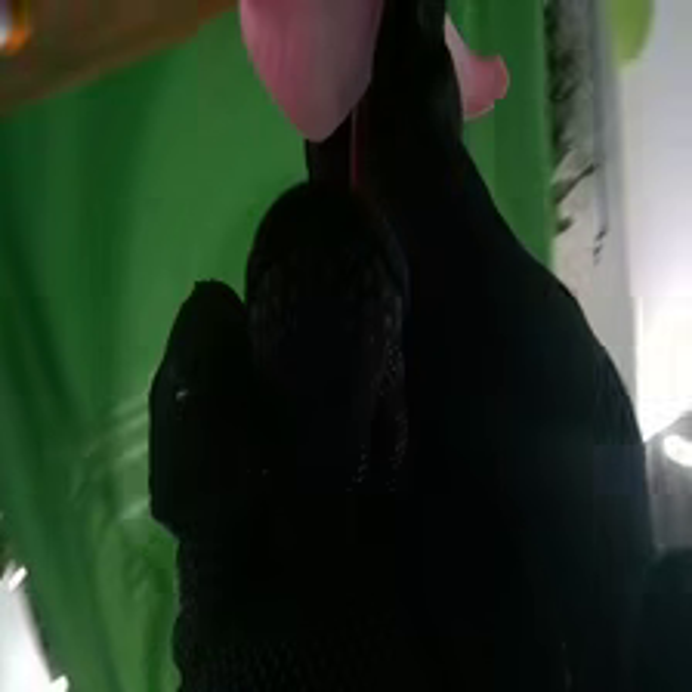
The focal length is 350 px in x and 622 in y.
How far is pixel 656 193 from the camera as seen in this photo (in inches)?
96.20

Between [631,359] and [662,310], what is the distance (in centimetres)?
31.6

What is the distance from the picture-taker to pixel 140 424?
1.172m

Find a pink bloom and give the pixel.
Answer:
[316, 54]

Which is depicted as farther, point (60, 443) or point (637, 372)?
point (637, 372)

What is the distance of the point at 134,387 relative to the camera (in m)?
1.155

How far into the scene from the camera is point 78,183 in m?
1.043

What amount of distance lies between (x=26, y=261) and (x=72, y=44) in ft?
3.606

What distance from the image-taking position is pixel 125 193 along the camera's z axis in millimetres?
1067

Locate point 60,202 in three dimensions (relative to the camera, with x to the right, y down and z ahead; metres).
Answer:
(-0.871, -0.240, 1.043)

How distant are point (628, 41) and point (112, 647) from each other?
3.370 metres

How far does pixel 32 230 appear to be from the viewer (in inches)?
40.87

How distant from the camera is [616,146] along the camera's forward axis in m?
2.379

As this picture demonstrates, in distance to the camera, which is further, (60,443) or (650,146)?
(650,146)

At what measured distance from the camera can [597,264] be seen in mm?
2502

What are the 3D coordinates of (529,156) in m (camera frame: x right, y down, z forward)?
(0.652, -0.382, 1.255)

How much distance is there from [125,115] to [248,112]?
36.1cm
